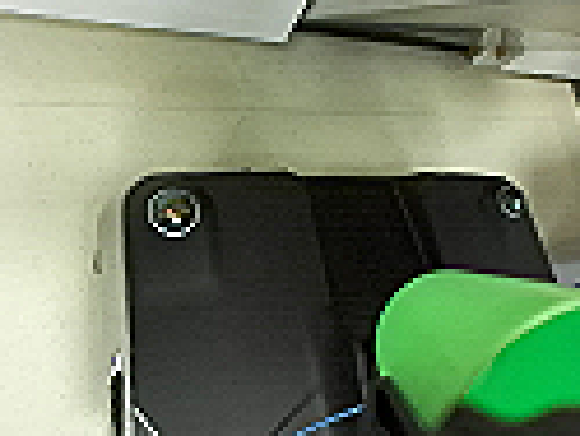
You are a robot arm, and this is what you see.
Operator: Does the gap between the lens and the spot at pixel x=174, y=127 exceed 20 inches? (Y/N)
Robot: Y
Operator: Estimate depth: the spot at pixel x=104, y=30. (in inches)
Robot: 32.4 inches
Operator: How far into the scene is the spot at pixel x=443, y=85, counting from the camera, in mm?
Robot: 1109 millimeters
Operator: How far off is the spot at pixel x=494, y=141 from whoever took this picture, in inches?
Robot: 44.9 inches
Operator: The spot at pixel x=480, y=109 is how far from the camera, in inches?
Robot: 45.2 inches
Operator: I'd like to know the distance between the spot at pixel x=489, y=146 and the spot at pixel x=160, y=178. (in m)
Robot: 0.961 meters
